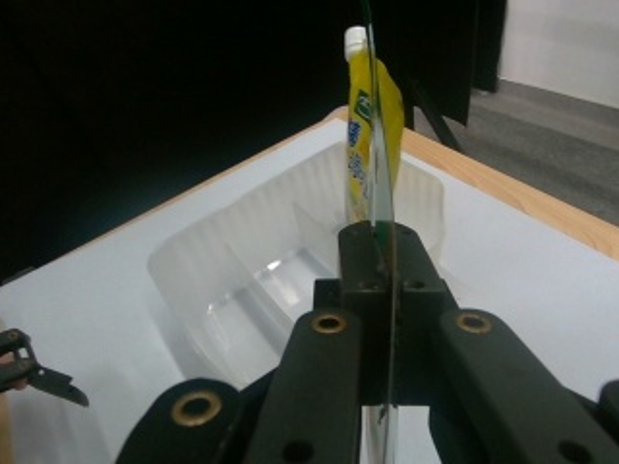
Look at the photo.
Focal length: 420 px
Tell me the distance from the viewpoint to point column 325, row 221. Answer: The estimated depth of point column 325, row 221 from the camera is 460 mm.
farther from camera: point column 176, row 227 or point column 10, row 155? Answer: Comparing point column 10, row 155 and point column 176, row 227, the more distant object is point column 10, row 155.
Is point column 434, row 252 less than 500 mm from the camera? Answer: yep
What's the depth to point column 540, row 242? Answer: Point column 540, row 242 appears at a camera distance of 394 mm.
Of point column 169, row 186 and point column 157, row 58, which is a longer way from the camera? Answer: Of the pair point column 169, row 186 and point column 157, row 58, the one farther out is point column 169, row 186.
How far is point column 10, row 155 away from point column 157, row 58? Answer: As the crow flies, point column 10, row 155 to point column 157, row 58 is 451 mm.
